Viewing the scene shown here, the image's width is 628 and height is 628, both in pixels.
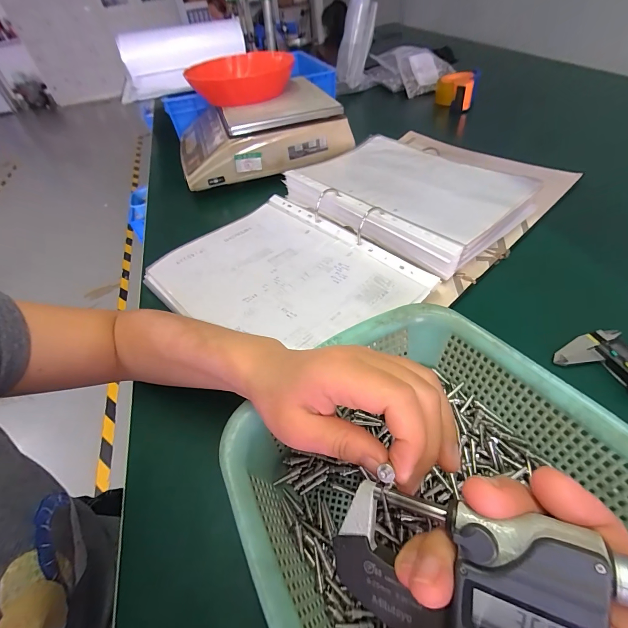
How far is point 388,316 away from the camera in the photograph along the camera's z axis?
10.91 inches

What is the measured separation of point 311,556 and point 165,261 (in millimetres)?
376

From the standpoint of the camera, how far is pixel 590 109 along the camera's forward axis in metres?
0.883

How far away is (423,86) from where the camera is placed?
0.877 m

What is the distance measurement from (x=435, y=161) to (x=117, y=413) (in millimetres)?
1194

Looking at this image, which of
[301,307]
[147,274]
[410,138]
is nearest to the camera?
[301,307]

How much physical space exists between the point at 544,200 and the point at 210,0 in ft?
7.578

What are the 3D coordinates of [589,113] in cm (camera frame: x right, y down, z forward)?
(77.3, -56.1, 89.1)

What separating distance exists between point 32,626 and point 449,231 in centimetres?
47.1

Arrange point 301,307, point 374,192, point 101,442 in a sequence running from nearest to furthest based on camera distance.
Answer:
point 301,307
point 374,192
point 101,442

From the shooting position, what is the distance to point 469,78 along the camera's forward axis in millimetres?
751

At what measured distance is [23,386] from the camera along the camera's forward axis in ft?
0.791

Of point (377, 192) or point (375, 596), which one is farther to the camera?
point (377, 192)

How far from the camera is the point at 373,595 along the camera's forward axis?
13.4 centimetres

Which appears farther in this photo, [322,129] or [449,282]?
[322,129]

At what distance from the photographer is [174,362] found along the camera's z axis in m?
0.259

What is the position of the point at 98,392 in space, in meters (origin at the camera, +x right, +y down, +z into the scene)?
(-0.742, 0.270, 1.092)

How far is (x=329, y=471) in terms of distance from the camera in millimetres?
251

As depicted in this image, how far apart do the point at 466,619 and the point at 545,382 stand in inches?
6.59

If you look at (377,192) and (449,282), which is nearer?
(449,282)

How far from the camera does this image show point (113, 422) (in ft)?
3.468

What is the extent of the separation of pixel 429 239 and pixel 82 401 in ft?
3.929

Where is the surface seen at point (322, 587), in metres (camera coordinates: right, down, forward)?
(0.005, 0.176, 0.205)
